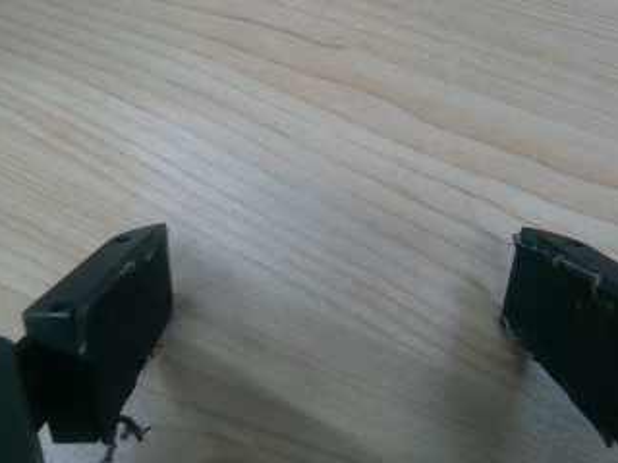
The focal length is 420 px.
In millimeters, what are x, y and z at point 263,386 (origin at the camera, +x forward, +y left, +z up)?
(96, 10, -36)

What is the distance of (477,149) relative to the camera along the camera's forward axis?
129mm

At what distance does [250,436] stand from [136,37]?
0.136 metres

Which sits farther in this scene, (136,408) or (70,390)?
(136,408)

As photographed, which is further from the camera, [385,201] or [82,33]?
[82,33]

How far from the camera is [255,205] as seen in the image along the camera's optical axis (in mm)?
118

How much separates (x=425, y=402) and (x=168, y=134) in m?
0.103

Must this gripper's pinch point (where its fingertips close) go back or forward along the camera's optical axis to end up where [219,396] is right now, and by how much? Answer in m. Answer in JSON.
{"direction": "back", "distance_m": 0.018}

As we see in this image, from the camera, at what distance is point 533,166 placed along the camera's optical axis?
0.416 feet

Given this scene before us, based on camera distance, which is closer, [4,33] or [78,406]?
[78,406]

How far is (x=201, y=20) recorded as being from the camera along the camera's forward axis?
0.152 m

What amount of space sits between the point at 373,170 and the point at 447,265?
3.4 cm

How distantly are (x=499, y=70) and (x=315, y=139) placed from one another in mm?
71

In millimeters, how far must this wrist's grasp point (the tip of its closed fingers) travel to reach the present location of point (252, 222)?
23

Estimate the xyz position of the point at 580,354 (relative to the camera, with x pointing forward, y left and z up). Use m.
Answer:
(0.072, -0.046, -0.021)

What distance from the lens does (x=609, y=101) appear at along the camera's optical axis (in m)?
0.140

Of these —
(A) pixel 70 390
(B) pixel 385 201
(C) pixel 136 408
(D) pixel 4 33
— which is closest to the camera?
(A) pixel 70 390

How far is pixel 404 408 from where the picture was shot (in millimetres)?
95

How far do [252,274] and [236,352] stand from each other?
2.0 cm

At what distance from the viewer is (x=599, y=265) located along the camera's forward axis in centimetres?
7.3

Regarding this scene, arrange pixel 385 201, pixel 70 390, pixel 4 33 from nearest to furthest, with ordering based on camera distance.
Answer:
pixel 70 390 < pixel 385 201 < pixel 4 33

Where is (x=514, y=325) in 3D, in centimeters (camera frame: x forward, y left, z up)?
(9.2, -4.5, -2.0)

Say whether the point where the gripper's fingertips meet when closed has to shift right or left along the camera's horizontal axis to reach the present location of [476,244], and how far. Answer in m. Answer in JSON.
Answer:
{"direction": "right", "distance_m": 0.040}

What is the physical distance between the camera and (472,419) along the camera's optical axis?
9.5cm

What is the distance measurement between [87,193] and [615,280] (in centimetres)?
12.3

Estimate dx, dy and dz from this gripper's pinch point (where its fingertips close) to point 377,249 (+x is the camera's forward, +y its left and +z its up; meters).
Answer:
(0.000, -0.013, 0.002)

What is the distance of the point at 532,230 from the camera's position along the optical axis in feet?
0.289
